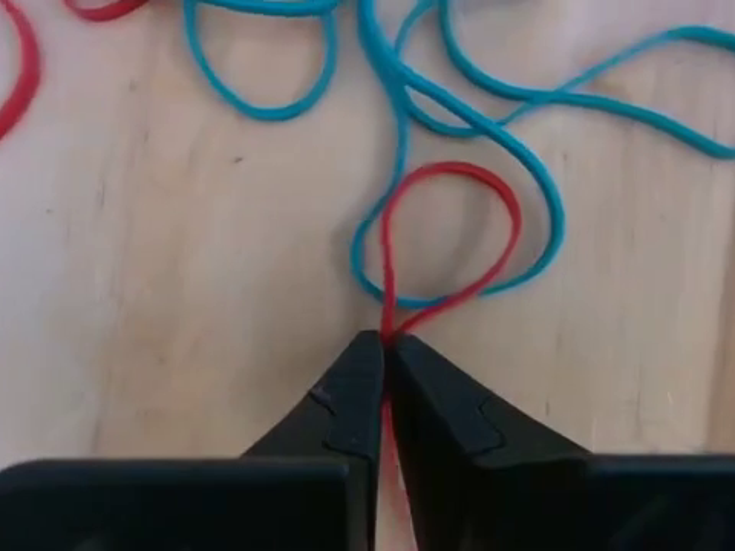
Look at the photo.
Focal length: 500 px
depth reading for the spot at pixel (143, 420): 10.6 cm
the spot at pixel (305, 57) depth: 10.8 cm
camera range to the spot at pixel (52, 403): 10.5 cm
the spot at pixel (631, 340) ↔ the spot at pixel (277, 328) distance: 7.7 cm
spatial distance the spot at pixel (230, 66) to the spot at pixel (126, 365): 6.9 cm
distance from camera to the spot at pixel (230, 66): 10.7 cm
